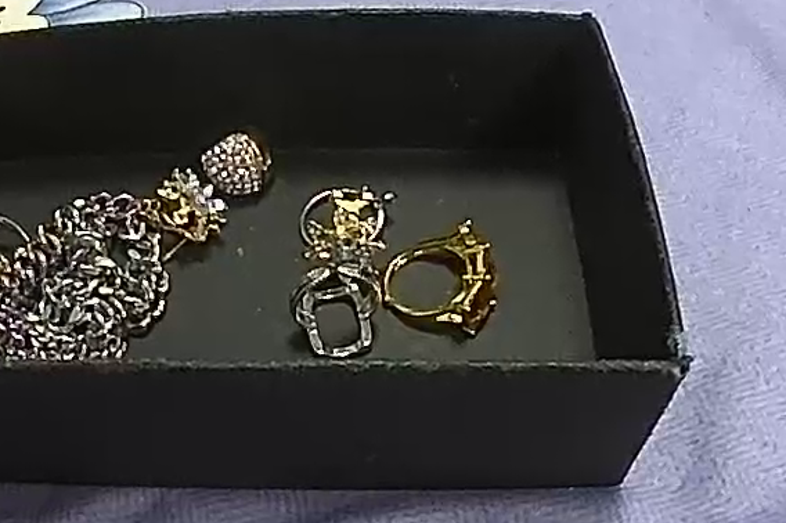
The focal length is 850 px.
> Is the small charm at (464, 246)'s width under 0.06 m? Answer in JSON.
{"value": true}
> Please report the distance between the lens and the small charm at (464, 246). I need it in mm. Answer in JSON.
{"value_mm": 184}
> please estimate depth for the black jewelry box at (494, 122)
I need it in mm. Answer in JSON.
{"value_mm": 198}
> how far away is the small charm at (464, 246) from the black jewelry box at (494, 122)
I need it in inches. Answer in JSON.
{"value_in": 1.4}
